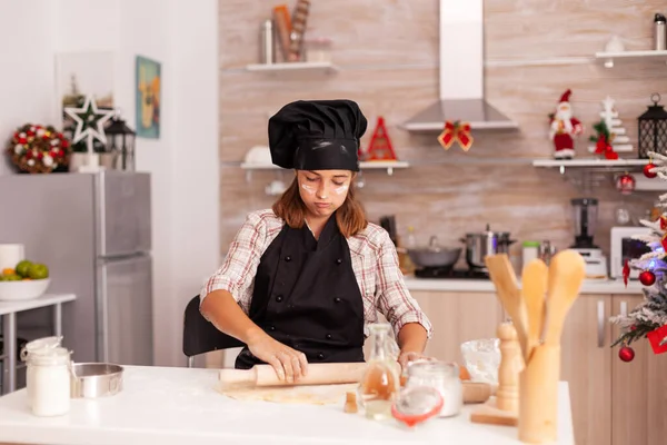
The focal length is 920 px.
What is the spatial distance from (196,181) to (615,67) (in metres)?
2.42

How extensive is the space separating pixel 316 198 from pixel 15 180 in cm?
230

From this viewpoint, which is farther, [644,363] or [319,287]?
[644,363]

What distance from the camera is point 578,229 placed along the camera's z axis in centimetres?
480

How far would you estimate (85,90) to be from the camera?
4691mm

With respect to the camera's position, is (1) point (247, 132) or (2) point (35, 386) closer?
(2) point (35, 386)

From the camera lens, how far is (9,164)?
4.37 m

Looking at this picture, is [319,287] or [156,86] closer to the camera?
[319,287]

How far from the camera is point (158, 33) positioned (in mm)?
5188

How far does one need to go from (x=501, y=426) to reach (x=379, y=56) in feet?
11.7

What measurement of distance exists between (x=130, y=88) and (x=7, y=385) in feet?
5.88

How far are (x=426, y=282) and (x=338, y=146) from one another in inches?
87.5

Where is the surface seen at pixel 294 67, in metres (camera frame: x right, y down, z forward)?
(-0.21, -0.84, 4.98)

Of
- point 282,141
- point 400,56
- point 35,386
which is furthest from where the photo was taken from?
point 400,56

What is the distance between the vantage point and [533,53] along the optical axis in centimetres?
489

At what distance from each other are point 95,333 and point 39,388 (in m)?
2.38

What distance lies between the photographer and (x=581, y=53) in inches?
190

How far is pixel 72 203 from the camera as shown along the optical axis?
13.8ft

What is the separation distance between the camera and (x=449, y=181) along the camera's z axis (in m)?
5.04

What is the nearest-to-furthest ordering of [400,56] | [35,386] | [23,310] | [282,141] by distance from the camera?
[35,386] → [282,141] → [23,310] → [400,56]

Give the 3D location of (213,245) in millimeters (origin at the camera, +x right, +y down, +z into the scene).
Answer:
(-698, 133, 5344)

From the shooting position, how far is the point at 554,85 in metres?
4.87

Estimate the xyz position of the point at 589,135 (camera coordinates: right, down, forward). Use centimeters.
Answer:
(135, -46, 483)
